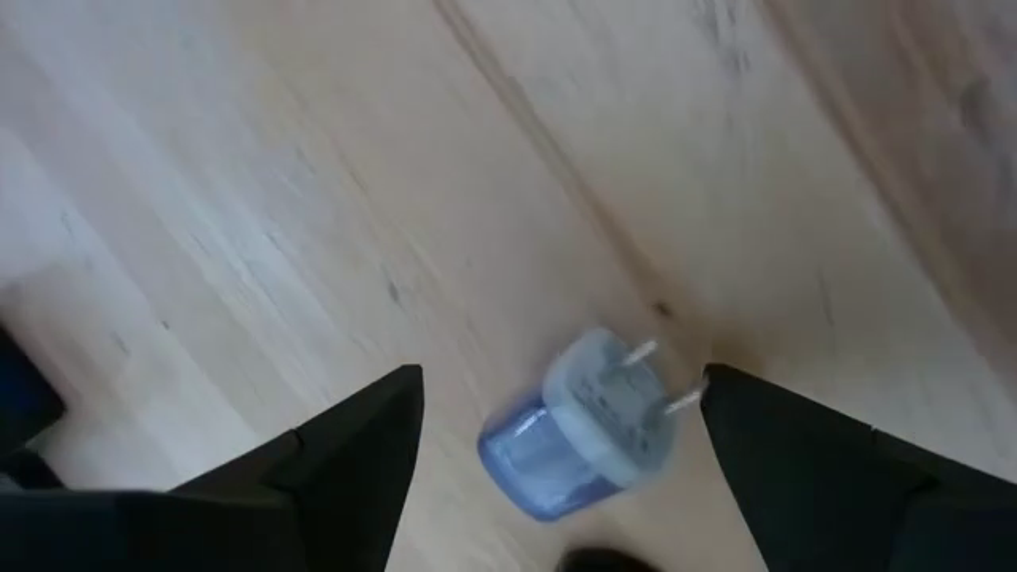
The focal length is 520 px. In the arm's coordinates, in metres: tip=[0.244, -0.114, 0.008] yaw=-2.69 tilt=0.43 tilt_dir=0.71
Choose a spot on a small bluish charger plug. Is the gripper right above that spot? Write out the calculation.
Small bluish charger plug: at (580, 428)
Spot straight below the gripper: (560, 381)
Offset right in the picture ≈ 0.009 m
Offset up in the picture ≈ 0.001 m
Picture right, in the arm's axes = (cos(yaw), sin(yaw)) = (cos(-2.69), sin(-2.69)) = (-0.900, -0.436)
Picture up, in the arm's axes = (-sin(yaw), cos(yaw)) = (0.436, -0.900)
Move = offset right · picture right + offset up · picture up = 0.009 · (-0.900, -0.436) + 0.001 · (0.436, -0.900) = (-0.008, -0.005) m
New position = tip + move = (0.244, -0.114) + (-0.008, -0.005) = (0.236, -0.119) m
Distance to move = √((-0.008)² + (-0.005)²) = 0.009 m
Lined up (within 0.02 m)? 0.009 < 0.02, so yes
